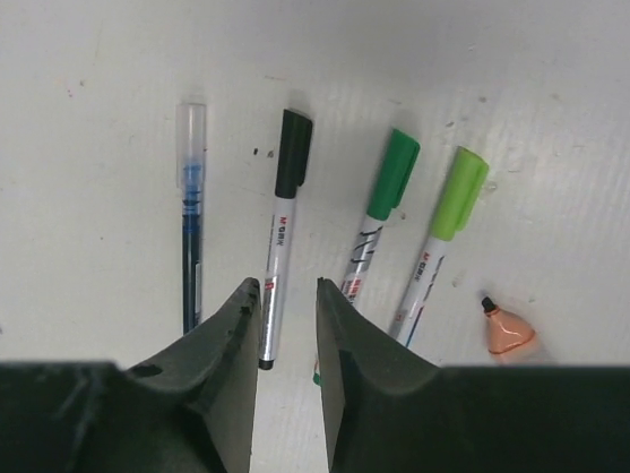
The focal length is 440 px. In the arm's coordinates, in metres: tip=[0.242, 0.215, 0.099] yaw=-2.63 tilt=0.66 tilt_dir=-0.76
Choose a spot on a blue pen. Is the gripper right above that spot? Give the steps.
Blue pen: at (190, 113)
Where the gripper would land: (326, 231)
Offset right in the image ~ -0.070 m
Offset up in the image ~ 0.059 m
Image right, in the arm's axes = (cos(yaw), sin(yaw)) = (cos(-2.63), sin(-2.63)) = (-0.872, -0.490)
Image up, in the arm's axes = (-sin(yaw), cos(yaw)) = (0.490, -0.872)
Move = offset right * image right + offset up * image up = -0.070 * (-0.872, -0.490) + 0.059 * (0.490, -0.872) = (0.090, -0.017) m
Goal = tip + move = (0.242, 0.215) + (0.090, -0.017) = (0.332, 0.198) m
Distance to move = sqrt(0.090**2 + (-0.017)**2) = 0.092 m
Lined up (within 0.02 m)? 0.092 >= 0.02, so no
